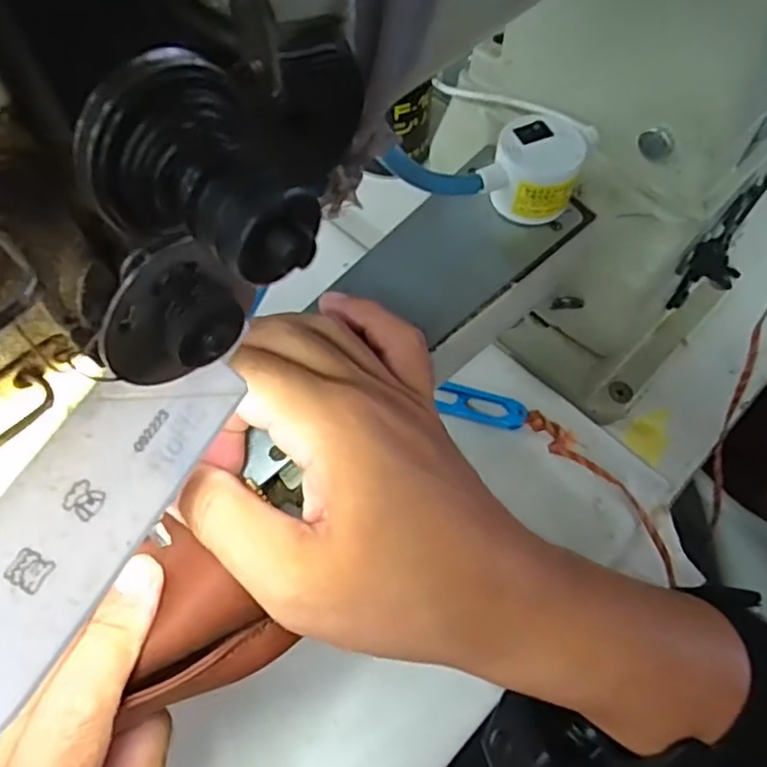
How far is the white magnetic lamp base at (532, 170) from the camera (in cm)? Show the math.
Edges: (565, 120), (506, 219)
Real span ≈ 5.0 cm
Apparent span = √((565 - 506)² + (219 - 120)²) = 115 px
Focal length ≈ 650 px
Depth = focal length × real span / apparent span = 650 × 5.0 / 115 = 28.3 cm
